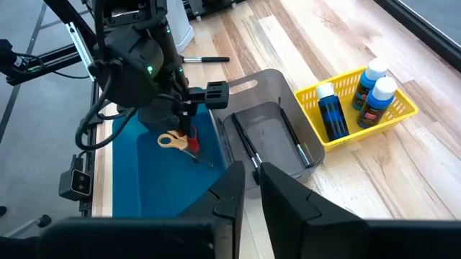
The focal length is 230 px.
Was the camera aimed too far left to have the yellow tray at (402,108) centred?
yes
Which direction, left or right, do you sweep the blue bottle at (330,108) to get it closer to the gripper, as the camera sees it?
left
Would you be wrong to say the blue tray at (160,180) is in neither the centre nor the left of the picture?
yes
